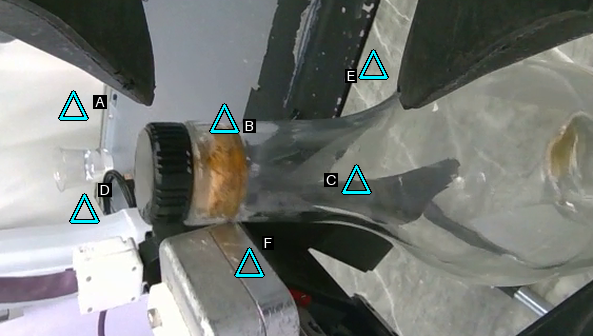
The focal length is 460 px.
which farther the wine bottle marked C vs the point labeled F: The wine bottle marked C.
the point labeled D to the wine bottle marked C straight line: 100.2 cm.
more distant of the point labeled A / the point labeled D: The point labeled A.
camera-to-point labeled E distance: 37.6 cm.
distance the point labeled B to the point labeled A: 147.7 cm.
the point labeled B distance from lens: 54.3 cm.
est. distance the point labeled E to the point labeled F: 28.7 cm.
